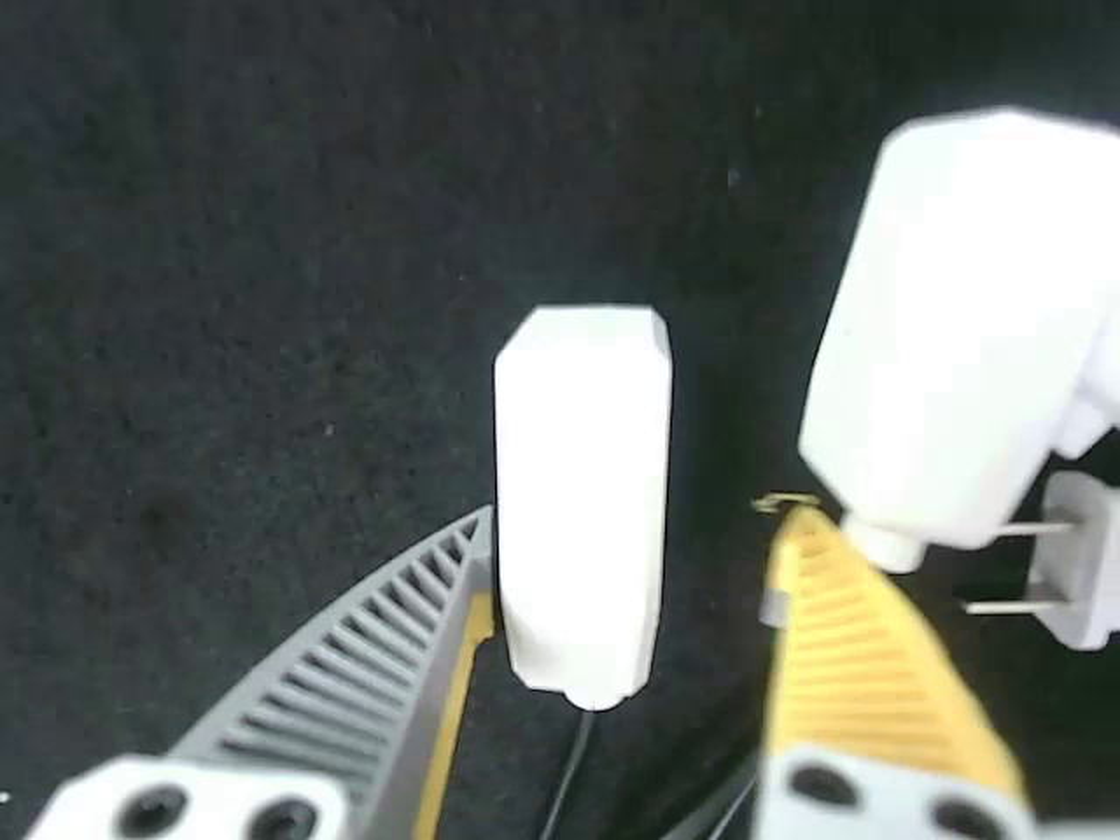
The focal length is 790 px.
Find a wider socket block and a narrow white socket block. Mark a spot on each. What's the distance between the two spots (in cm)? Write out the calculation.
Wider socket block: at (963, 350), depth ≈ 9.3 cm
Narrow white socket block: at (578, 492), depth ≈ 9.9 cm
Gap in the image plane ≈ 4.8 cm
Depth gap = 9.9 - 9.3 = 0.6 cm
Straight-line distance = √(gap in the image plane² + depth gap²) = √(4.8² + 0.6²) = 4.8 cm
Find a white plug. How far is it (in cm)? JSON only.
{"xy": [1084, 564], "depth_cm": 11.6}
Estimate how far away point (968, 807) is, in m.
0.070
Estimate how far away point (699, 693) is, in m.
0.136
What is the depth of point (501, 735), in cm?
14.1
